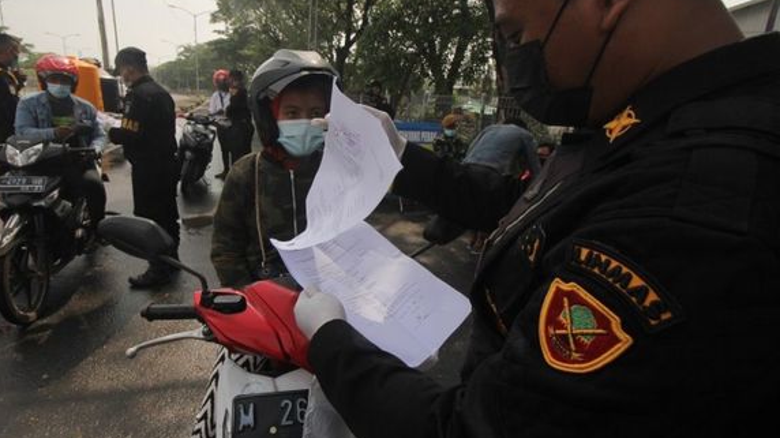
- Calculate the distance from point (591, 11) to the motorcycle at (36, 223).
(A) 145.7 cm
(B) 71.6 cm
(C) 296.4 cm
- C
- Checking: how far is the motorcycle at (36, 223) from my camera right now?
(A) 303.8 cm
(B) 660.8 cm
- A
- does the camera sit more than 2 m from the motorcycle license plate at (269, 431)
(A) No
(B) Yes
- A
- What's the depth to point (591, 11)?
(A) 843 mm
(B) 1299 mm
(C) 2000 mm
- A
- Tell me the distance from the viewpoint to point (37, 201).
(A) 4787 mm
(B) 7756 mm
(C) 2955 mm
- C
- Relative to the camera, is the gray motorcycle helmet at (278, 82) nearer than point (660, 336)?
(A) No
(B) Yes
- A
